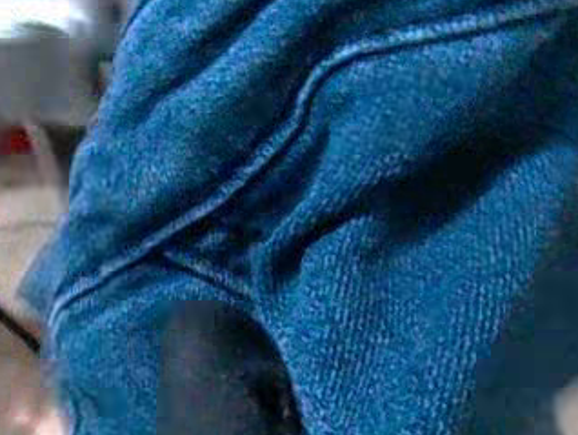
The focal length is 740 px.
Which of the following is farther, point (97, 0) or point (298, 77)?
point (97, 0)

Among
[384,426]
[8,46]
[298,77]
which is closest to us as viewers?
[384,426]

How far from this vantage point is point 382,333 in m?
0.076

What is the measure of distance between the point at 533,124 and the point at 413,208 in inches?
0.66

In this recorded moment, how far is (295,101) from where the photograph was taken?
9.4cm

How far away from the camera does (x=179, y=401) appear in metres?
0.071

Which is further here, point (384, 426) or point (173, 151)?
point (173, 151)

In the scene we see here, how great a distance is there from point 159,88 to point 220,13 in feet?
0.046

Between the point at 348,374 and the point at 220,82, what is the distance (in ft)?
0.141

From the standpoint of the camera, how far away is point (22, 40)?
0.285m

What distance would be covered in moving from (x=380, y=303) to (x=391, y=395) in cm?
1.4

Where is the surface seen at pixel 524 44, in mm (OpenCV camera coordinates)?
(25, -19, 83)

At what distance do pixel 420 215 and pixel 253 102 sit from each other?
1.02 inches

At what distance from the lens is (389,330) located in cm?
7.6

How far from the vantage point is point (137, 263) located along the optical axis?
10.6 centimetres

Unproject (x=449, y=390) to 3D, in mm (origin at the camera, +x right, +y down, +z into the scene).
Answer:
(15, 16, 68)

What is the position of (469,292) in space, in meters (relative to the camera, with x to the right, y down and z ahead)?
(0.019, 0.008, 0.079)

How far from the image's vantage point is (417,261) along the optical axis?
83mm

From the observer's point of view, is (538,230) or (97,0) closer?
(538,230)

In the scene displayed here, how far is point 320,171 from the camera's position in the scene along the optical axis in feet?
0.308

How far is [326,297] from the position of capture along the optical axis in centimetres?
8.1

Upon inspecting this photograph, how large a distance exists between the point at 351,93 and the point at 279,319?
0.095 ft

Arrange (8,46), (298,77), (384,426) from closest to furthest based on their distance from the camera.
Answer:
(384,426) < (298,77) < (8,46)
